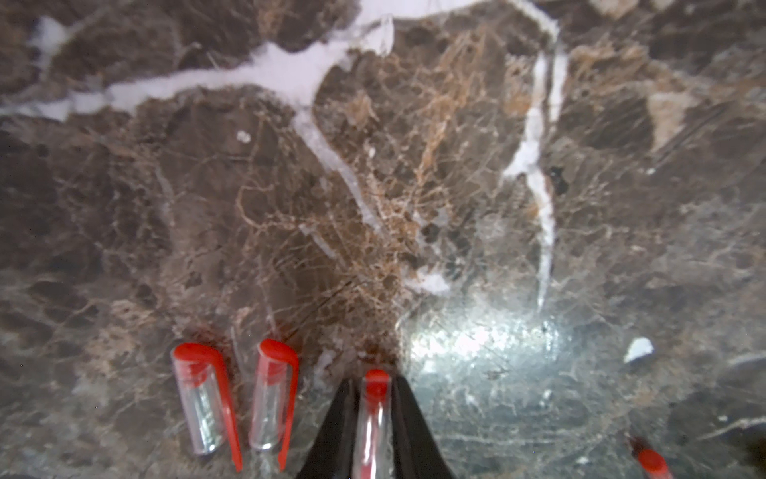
gripper move toward the red cap at column 195, row 353 (cm): 6 to the left, then 2 up, then 0 back
